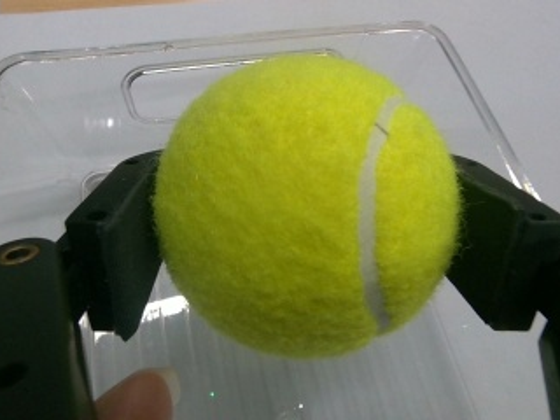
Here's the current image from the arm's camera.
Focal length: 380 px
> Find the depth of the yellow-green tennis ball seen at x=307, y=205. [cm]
~6.8 centimeters
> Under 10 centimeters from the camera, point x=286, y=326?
Yes
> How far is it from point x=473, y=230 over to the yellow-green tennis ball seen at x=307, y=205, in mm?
~47 millimeters
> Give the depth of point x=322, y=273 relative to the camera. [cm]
~7.0 centimeters
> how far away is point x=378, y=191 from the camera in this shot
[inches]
~2.7 inches
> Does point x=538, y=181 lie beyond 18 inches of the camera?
No
